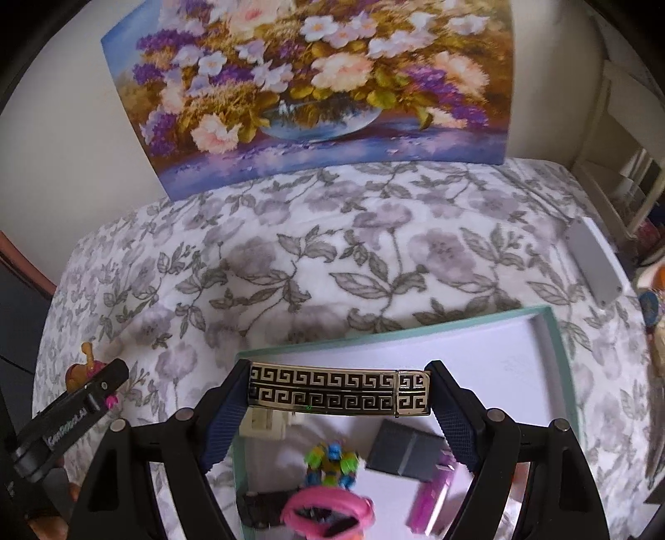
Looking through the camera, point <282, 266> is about 27.4 centimetres away.
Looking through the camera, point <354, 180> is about 32.5 centimetres away.
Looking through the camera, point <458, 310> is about 22.4 centimetres away.
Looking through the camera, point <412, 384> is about 10.2 centimetres away.
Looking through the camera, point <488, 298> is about 22.3 centimetres away.
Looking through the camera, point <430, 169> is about 32.0 centimetres away.
